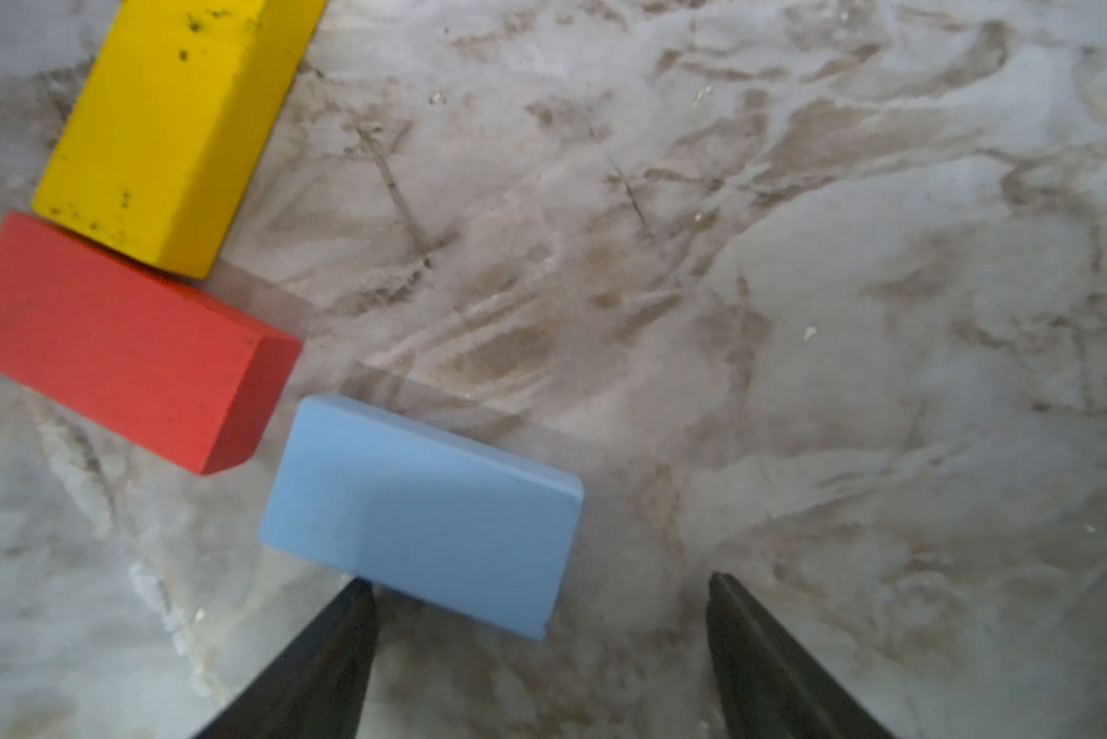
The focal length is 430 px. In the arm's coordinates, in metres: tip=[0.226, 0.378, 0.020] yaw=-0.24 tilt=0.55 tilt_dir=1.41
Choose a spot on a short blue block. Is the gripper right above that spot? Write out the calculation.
Short blue block: at (398, 502)
Going straight down, the gripper lands at: (546, 599)
Error right in the image ≈ -0.029 m
Error up in the image ≈ 0.023 m
Image right, in the arm's axes = (cos(yaw), sin(yaw)) = (cos(-0.24), sin(-0.24)) = (0.971, -0.238)
Image up, in the arm's axes = (-sin(yaw), cos(yaw)) = (0.238, 0.971)
Move = error right × image right + error up × image up = -0.029 × (0.971, -0.238) + 0.023 × (0.238, 0.971) = (-0.023, 0.029) m
Goal = tip + move = (0.226, 0.378) + (-0.023, 0.029) = (0.203, 0.407) m
Length of the move = √((-0.023)² + 0.029²) = 0.037 m
Lined up (within 0.02 m)? 0.037 ≥ 0.02, so no
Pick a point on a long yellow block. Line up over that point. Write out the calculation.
Long yellow block: at (170, 124)
Going straight down, the gripper lands at: (546, 599)
Error right in the image ≈ -0.079 m
Error up in the image ≈ 0.094 m
Image right, in the arm's axes = (cos(yaw), sin(yaw)) = (cos(-0.24), sin(-0.24)) = (0.971, -0.238)
Image up, in the arm's axes = (-sin(yaw), cos(yaw)) = (0.238, 0.971)
Move = error right × image right + error up × image up = -0.079 × (0.971, -0.238) + 0.094 × (0.238, 0.971) = (-0.054, 0.110) m
Goal = tip + move = (0.226, 0.378) + (-0.054, 0.110) = (0.172, 0.488) m
Length of the move = √((-0.054)² + 0.110²) = 0.123 m
Lined up to begin with (within 0.02 m)? 0.123 ≥ 0.02, so no
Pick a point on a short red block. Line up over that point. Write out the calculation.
Short red block: at (149, 356)
Going straight down, the gripper lands at: (546, 599)
Error right in the image ≈ -0.080 m
Error up in the image ≈ 0.049 m
Image right, in the arm's axes = (cos(yaw), sin(yaw)) = (cos(-0.24), sin(-0.24)) = (0.971, -0.238)
Image up, in the arm's axes = (-sin(yaw), cos(yaw)) = (0.238, 0.971)
Move = error right × image right + error up × image up = -0.080 × (0.971, -0.238) + 0.049 × (0.238, 0.971) = (-0.066, 0.067) m
Goal = tip + move = (0.226, 0.378) + (-0.066, 0.067) = (0.160, 0.445) m
Length of the move = √((-0.066)² + 0.067²) = 0.094 m
Lined up to begin with (within 0.02 m)? 0.094 ≥ 0.02, so no
